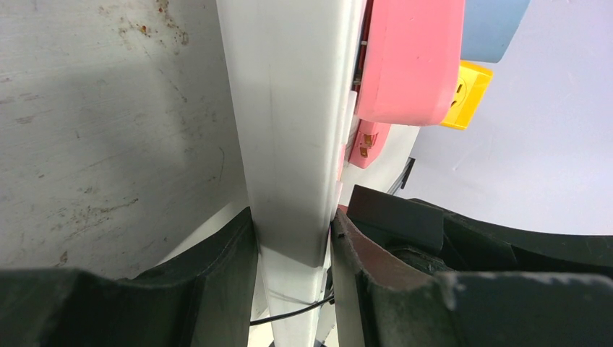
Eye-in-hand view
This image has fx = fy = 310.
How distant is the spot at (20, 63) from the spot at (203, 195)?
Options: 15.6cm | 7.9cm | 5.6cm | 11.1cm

7.9cm

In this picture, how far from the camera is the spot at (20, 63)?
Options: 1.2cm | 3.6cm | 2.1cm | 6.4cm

6.4cm

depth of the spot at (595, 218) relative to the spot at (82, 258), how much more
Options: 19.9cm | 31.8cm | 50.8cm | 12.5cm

50.8cm

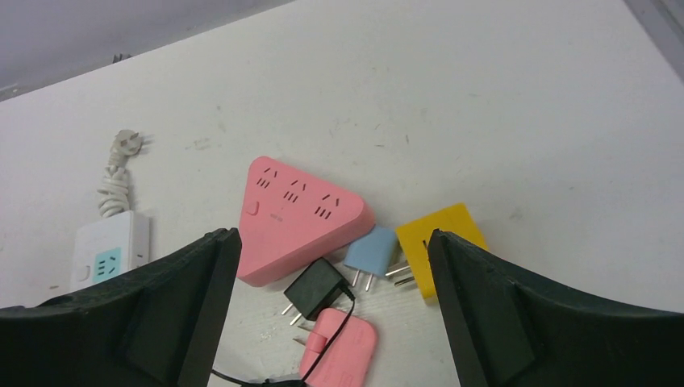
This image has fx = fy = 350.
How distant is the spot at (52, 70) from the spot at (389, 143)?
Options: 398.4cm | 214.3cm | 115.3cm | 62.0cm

62.0cm

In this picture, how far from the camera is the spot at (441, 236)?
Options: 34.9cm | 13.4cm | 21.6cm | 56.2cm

13.4cm

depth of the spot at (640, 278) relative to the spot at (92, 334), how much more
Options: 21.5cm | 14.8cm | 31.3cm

21.5cm

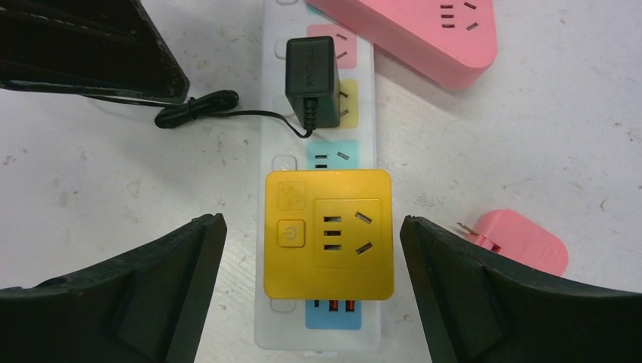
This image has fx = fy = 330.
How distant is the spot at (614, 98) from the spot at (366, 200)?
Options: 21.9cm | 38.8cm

21.9cm

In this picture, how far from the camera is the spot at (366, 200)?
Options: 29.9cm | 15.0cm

15.0cm

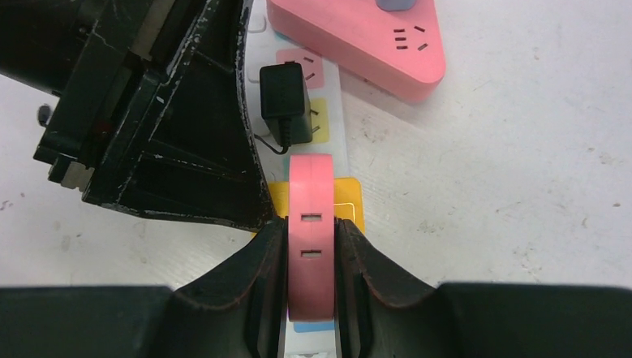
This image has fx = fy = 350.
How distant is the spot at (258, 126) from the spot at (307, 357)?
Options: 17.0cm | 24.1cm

17.0cm

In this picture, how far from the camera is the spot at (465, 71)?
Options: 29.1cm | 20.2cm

29.1cm

